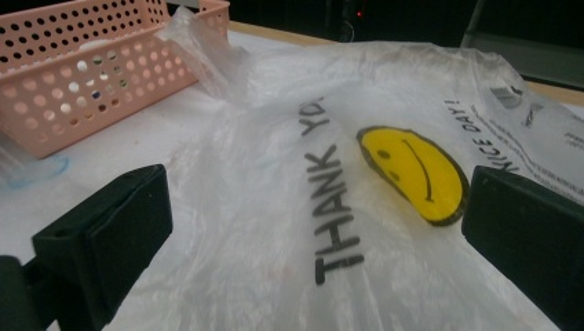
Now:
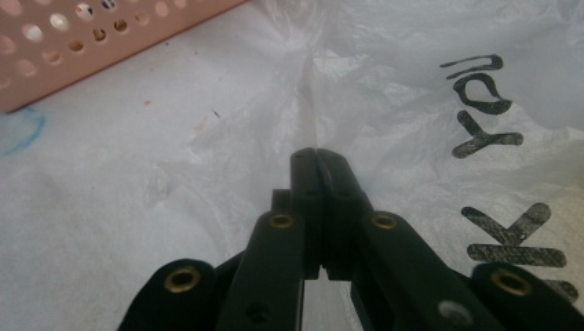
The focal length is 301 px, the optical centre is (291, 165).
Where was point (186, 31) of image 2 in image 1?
[154, 103]
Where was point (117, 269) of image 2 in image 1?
hidden
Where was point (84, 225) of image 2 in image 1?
hidden
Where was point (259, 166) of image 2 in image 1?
[209, 162]
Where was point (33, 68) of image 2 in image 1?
[62, 129]
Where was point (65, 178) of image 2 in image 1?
[92, 184]
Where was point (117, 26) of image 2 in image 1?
[113, 103]
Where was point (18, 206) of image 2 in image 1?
[65, 200]
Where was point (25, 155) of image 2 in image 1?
[61, 177]
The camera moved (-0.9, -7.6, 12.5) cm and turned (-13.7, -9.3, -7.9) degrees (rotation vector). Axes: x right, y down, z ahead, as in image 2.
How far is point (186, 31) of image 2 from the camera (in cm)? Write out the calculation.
In image 1: (154, 103)
Lens distortion: small
Corrected for the turn = (154, 103) rotated by (13.7, 9.3, 7.9) degrees = (215, 13)
Parallax in x = 215 − 186 = 29 px
Pixels from centre = 215 − 291 = -76 px
Depth = (focal length × move right − pixels from centre × move ahead) ÷ parallax = (301 × (-0.9) − (-76) × 12.5) ÷ 29 = (-270.9 − (-950)) ÷ 29 = 679.1 ÷ 29 = 23.4 cm
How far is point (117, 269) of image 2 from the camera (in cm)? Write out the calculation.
In image 1: hidden, so can't triangulate
Estimated depth ≈ 12.4 cm
